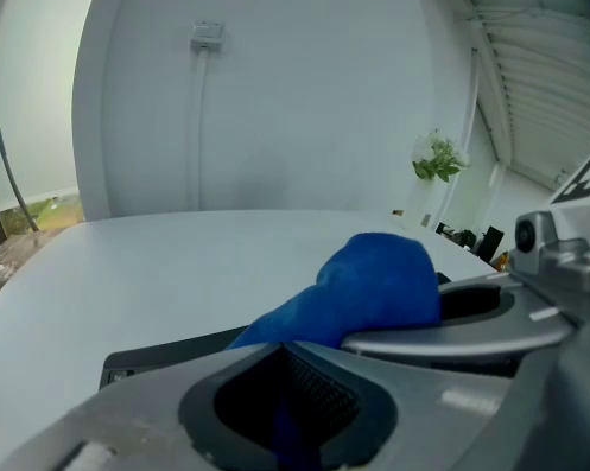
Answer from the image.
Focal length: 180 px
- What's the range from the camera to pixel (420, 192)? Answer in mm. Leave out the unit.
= 506
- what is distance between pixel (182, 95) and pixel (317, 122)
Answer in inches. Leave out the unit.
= 17.7
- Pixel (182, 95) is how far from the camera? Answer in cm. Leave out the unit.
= 37.5
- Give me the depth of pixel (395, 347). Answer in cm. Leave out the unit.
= 8.4
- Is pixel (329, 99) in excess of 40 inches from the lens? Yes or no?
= No
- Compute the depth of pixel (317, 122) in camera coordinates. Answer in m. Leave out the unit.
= 0.599
